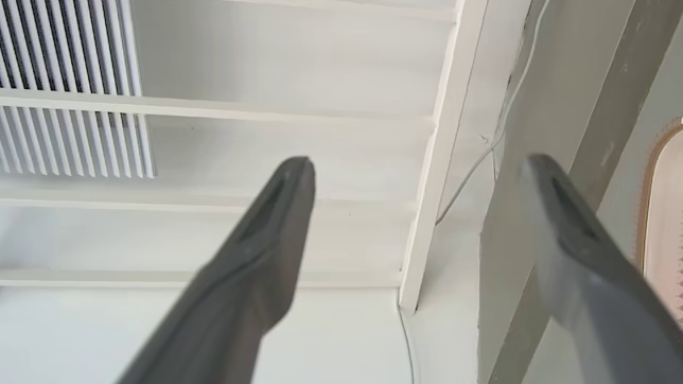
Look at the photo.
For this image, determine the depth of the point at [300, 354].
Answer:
111.7 centimeters.
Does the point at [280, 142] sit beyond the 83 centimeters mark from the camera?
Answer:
Yes.
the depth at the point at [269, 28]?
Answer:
101.2 centimeters.
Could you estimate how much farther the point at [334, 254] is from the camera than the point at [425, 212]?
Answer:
15.3 centimeters.
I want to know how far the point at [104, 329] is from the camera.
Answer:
109.7 centimeters.
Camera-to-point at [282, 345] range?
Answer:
111.0 centimeters.
